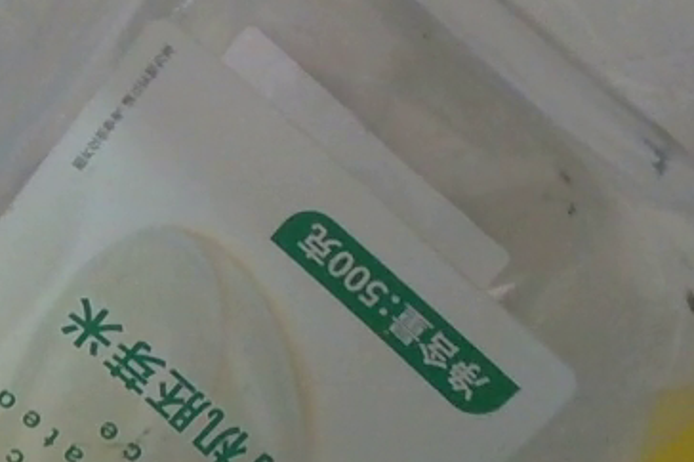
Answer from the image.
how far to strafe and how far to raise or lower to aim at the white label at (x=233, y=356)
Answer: 0.4 centimeters to the left and 1.0 centimeters up.
